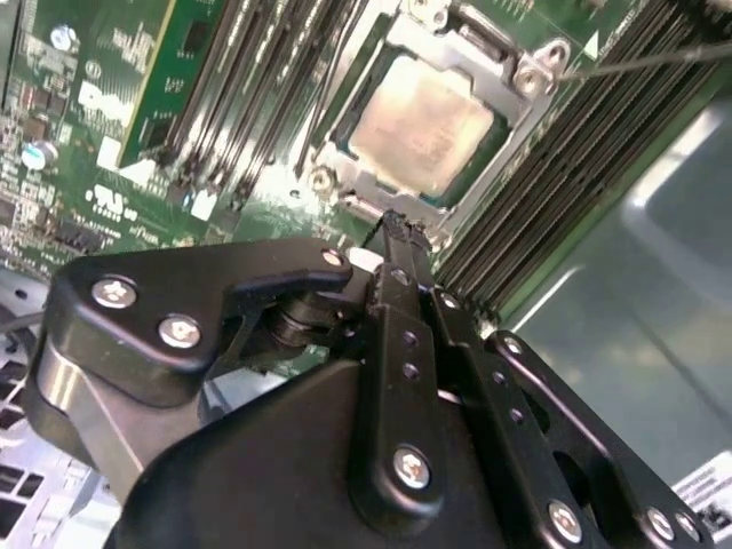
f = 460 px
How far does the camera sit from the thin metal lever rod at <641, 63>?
16.1 centimeters
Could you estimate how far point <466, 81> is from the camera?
15.8 centimeters
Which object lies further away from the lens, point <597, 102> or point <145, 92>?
point <597, 102>
